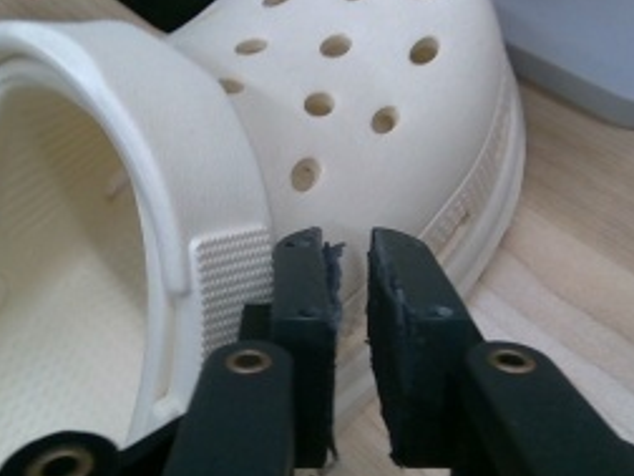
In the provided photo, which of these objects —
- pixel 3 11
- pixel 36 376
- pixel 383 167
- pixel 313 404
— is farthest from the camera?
pixel 3 11

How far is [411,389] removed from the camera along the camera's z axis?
76 mm

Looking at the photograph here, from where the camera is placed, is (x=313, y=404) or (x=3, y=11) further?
(x=3, y=11)

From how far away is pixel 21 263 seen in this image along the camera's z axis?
14.2cm

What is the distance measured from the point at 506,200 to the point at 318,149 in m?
0.070

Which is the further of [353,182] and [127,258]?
[127,258]

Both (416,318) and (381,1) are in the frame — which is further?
(381,1)

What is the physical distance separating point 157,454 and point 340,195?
73mm

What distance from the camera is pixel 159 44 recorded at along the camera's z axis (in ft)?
0.325

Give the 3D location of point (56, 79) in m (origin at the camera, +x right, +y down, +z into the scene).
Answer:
(-0.046, -0.028, 0.096)

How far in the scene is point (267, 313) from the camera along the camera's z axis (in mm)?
79

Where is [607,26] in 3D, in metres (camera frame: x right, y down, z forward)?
(0.103, -0.075, 0.196)

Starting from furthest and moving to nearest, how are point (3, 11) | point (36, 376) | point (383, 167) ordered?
point (3, 11), point (36, 376), point (383, 167)

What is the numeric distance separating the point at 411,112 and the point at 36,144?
0.088m

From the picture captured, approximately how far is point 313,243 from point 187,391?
0.030m

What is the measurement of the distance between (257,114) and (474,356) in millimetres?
74

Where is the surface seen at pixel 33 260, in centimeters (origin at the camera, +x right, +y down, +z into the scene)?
(-7.6, 0.6, 14.4)

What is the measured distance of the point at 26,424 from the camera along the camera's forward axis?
0.476 feet

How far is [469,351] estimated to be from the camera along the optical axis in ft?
0.241

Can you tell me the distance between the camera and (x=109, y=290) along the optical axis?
6.22 inches

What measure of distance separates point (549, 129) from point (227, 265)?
0.153 m

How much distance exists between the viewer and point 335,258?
95mm

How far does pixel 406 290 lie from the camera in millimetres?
80
